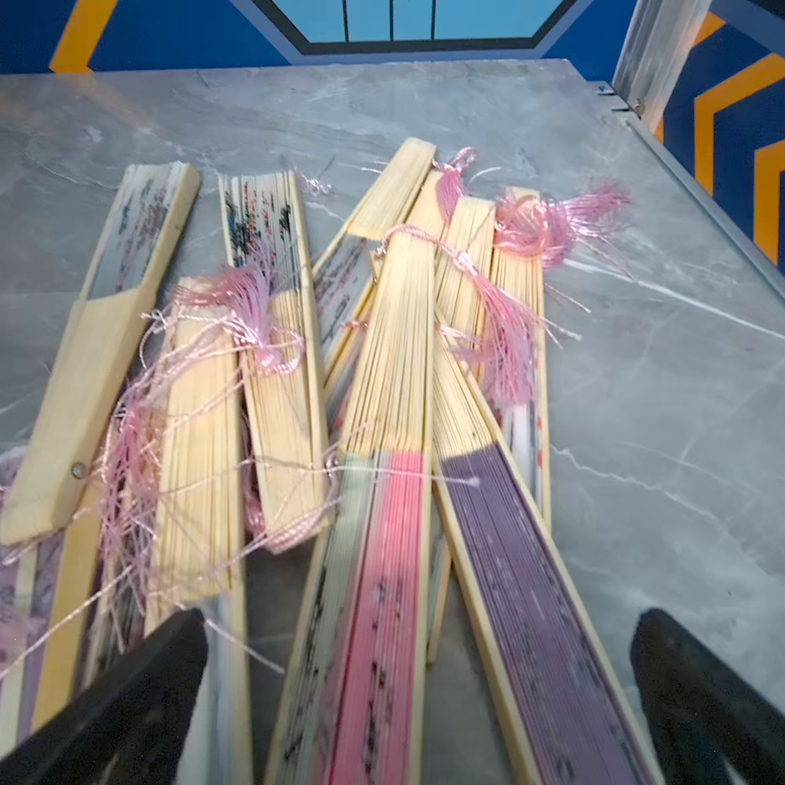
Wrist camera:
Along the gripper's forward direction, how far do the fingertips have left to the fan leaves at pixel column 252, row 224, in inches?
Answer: 6.9 inches
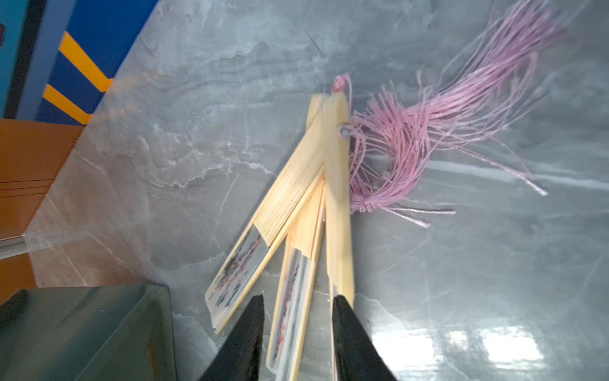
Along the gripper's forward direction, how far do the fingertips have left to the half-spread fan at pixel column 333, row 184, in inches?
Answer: 2.2 inches
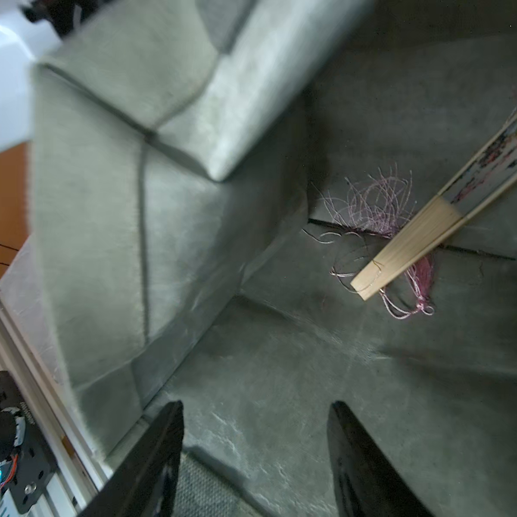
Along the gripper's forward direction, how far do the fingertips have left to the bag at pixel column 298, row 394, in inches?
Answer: 3.3 inches
